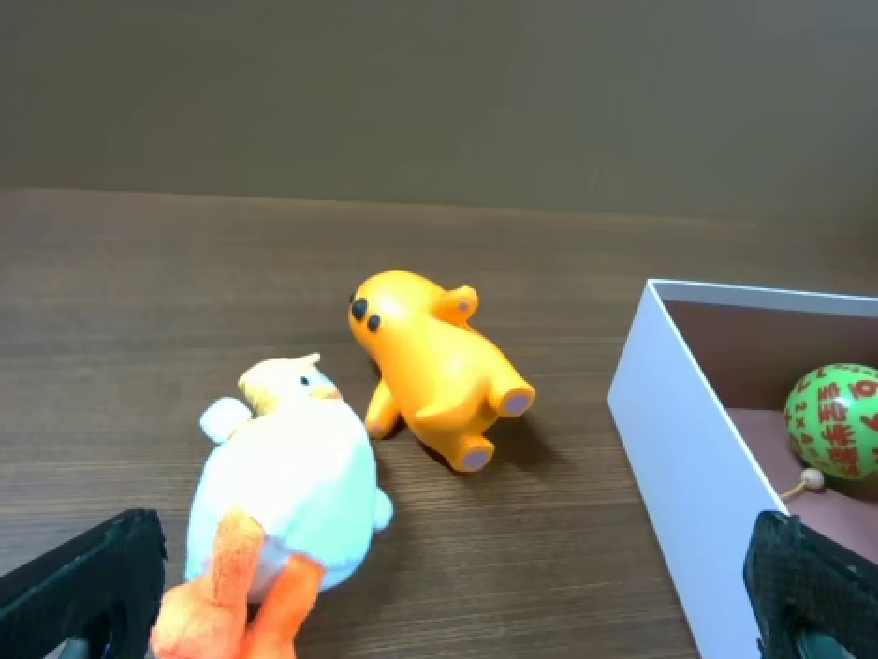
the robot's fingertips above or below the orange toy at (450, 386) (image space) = below
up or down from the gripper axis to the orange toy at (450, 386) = down
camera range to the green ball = 32.4cm
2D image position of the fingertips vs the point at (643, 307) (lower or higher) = lower
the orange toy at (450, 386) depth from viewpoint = 30.6cm
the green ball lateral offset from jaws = right: 21.2cm
